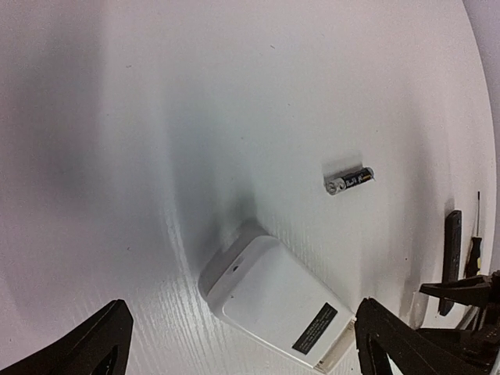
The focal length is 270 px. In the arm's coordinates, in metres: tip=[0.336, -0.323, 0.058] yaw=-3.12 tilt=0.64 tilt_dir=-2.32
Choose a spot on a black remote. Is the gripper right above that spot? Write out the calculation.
Black remote: pixel (454, 219)
Spot straight below the gripper: (199, 279)
Gap right in the image ~ 0.308 m
Gap up in the image ~ 0.009 m
Image right, in the arm's axes = (cos(yaw), sin(yaw)) = (cos(-3.12), sin(-3.12)) = (-1.000, -0.022)
Image up, in the arm's axes = (-sin(yaw), cos(yaw)) = (0.022, -1.000)
Move = gap right * image right + gap up * image up = 0.308 * (-1.000, -0.022) + 0.009 * (0.022, -1.000) = (-0.308, -0.016) m
Goal = tip + move = (0.336, -0.323) + (-0.308, -0.016) = (0.028, -0.339) m
Length of the move = sqrt((-0.308)**2 + (-0.016)**2) = 0.308 m
Lined up (within 0.02 m)? 0.308 >= 0.02, so no
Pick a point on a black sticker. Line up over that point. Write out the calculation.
Black sticker: pixel (318, 326)
Spot straight below the gripper: (199, 279)
Gap right in the image ~ 0.071 m
Gap up in the image ~ -0.041 m
Image right, in the arm's axes = (cos(yaw), sin(yaw)) = (cos(-3.12), sin(-3.12)) = (-1.000, -0.022)
Image up, in the arm's axes = (-sin(yaw), cos(yaw)) = (0.022, -1.000)
Move = gap right * image right + gap up * image up = 0.071 * (-1.000, -0.022) + (-0.041) * (0.022, -1.000) = (-0.072, 0.039) m
Goal = tip + move = (0.336, -0.323) + (-0.072, 0.039) = (0.264, -0.284) m
Length of the move = sqrt((-0.072)**2 + 0.039**2) = 0.082 m
Lined up before the move (within 0.02 m)? 0.082 >= 0.02, so no
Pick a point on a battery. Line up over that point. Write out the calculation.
Battery: pixel (336, 183)
Spot straight below the gripper: (199, 279)
Gap right in the image ~ 0.088 m
Gap up in the image ~ 0.052 m
Image right, in the arm's axes = (cos(yaw), sin(yaw)) = (cos(-3.12), sin(-3.12)) = (-1.000, -0.022)
Image up, in the arm's axes = (-sin(yaw), cos(yaw)) = (0.022, -1.000)
Move = gap right * image right + gap up * image up = 0.088 * (-1.000, -0.022) + 0.052 * (0.022, -1.000) = (-0.087, -0.054) m
Goal = tip + move = (0.336, -0.323) + (-0.087, -0.054) = (0.249, -0.377) m
Length of the move = sqrt((-0.087)**2 + (-0.054)**2) = 0.102 m
Lined up before the move (within 0.02 m)? 0.102 >= 0.02, so no
